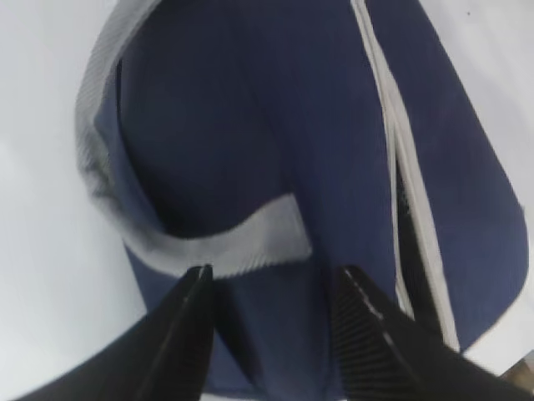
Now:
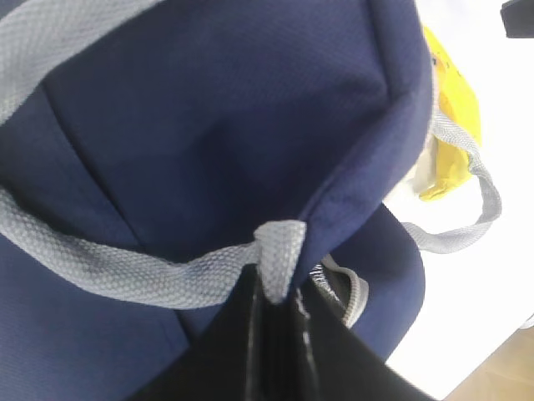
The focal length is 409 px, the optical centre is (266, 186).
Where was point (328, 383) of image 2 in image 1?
on the gripper
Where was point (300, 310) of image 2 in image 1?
on the gripper
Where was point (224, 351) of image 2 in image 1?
on the gripper
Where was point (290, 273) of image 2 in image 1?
moved
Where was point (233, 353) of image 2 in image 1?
on the gripper
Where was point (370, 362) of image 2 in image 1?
on the gripper
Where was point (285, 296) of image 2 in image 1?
on the gripper
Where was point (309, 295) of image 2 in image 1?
on the gripper
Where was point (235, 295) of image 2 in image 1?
on the gripper
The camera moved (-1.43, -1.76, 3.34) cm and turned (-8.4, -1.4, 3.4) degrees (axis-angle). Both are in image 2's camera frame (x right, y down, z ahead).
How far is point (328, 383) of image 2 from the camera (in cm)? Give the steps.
In image 1: it moves with the camera, so can't triangulate
Depth ≈ 6.5 cm
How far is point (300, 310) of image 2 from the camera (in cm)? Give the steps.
In image 1: it moves with the camera, so can't triangulate
Depth ≈ 9.0 cm
